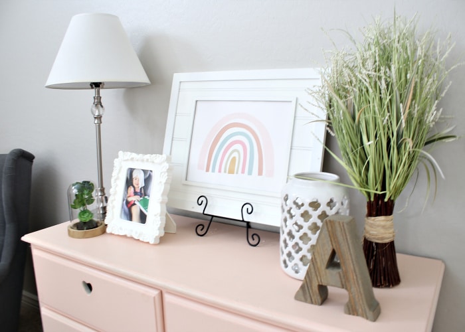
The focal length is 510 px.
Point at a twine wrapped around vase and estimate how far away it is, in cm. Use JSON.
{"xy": [379, 229], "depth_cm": 104.4}
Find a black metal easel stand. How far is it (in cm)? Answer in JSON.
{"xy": [248, 223], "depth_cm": 126.8}
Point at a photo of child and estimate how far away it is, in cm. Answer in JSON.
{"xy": [137, 195], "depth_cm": 133.0}
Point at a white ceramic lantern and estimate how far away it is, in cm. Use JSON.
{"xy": [307, 216], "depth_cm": 105.4}
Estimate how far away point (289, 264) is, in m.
1.085
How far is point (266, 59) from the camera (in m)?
1.311
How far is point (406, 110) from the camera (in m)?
0.984
